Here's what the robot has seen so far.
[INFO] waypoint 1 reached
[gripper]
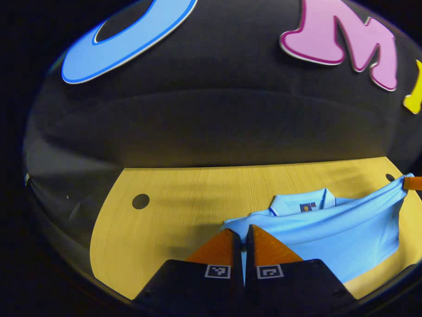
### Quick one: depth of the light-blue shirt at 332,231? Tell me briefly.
Roughly 164 mm from the viewpoint.

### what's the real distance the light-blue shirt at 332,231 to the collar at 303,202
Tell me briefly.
117 mm or so.

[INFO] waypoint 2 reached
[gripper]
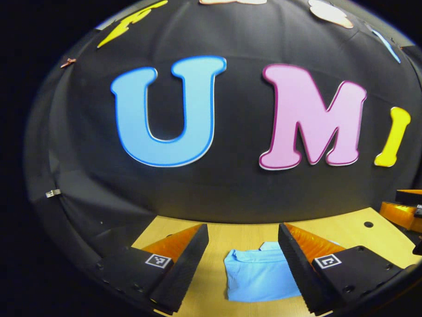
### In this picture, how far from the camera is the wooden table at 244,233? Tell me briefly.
The wooden table at 244,233 sits about 493 mm away.

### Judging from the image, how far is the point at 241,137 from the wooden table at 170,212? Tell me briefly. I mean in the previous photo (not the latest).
I'd say 245 mm.

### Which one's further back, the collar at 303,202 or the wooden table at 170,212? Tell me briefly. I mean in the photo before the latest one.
The wooden table is more distant.

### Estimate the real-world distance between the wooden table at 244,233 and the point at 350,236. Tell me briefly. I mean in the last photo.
About 437 mm.

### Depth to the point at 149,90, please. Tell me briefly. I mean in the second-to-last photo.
About 205 mm.

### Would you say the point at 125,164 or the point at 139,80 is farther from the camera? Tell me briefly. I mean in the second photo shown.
Farther: the point at 125,164

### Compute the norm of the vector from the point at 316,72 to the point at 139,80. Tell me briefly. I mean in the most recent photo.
463 mm or so.

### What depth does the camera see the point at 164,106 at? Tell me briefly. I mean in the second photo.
The camera is 341 mm from the point at 164,106.

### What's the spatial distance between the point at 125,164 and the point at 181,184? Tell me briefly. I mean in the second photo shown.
About 212 mm apart.

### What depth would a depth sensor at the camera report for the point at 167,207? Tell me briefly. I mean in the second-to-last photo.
About 330 mm from the camera.

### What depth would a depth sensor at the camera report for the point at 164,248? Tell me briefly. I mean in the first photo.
Roughly 241 mm from the viewpoint.

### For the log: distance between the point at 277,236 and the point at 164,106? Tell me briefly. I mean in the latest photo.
My estimate is 593 mm.

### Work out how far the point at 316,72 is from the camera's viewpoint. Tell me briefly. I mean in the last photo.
Estimated at 242 mm.

